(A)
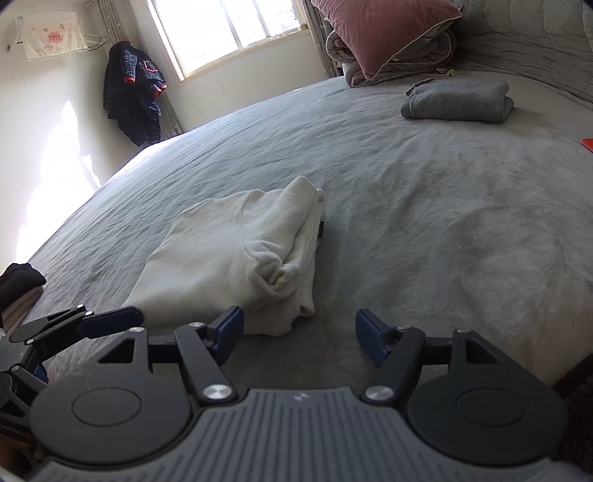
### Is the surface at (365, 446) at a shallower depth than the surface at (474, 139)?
yes

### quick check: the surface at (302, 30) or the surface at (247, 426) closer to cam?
the surface at (247, 426)

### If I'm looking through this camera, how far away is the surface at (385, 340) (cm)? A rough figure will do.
10 cm

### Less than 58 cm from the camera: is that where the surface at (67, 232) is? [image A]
no

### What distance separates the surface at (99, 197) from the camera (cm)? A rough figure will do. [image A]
115 cm

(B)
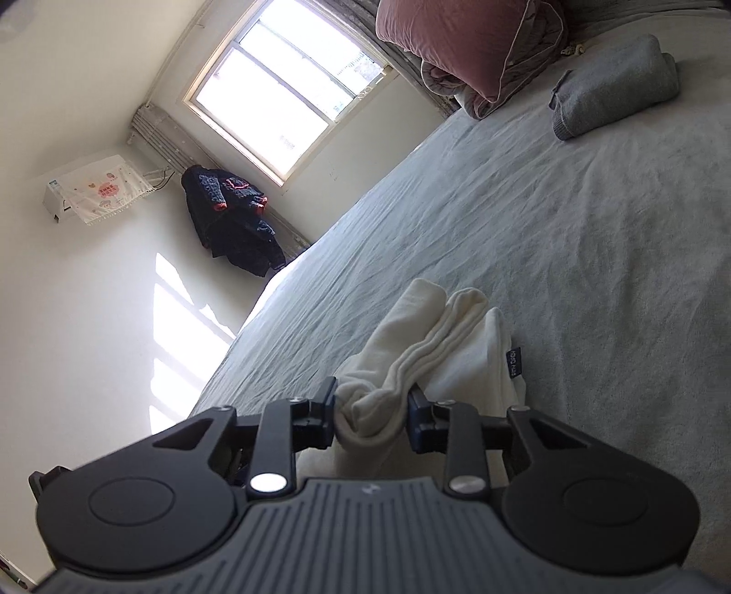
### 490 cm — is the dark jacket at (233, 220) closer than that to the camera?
yes

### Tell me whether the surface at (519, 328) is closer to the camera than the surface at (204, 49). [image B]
yes

